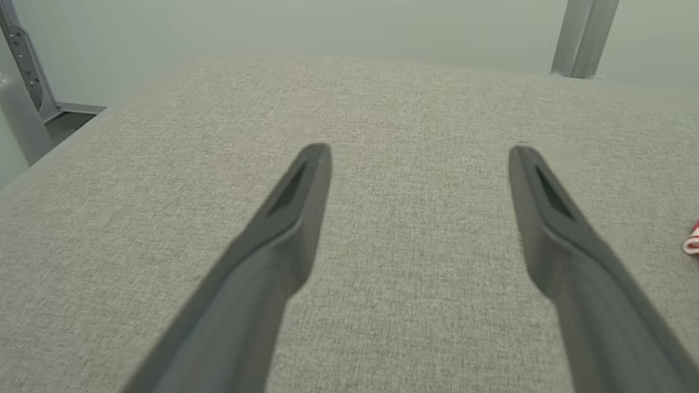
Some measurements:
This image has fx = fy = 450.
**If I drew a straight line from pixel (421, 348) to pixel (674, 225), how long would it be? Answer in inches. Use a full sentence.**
The segment joining pixel (421, 348) and pixel (674, 225) has a length of 6.8in.

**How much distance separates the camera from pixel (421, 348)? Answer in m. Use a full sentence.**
Pixel (421, 348) appears at a camera distance of 0.207m.

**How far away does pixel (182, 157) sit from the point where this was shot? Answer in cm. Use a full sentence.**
From where the picture was taken, pixel (182, 157) is about 32.3cm away.

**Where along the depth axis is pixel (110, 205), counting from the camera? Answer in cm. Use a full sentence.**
Relative to the camera, pixel (110, 205) sits at a depth of 29.1cm.

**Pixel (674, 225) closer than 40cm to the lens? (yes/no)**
yes

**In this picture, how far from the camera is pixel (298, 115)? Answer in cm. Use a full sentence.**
Looking through the camera, pixel (298, 115) is about 35.5cm away.

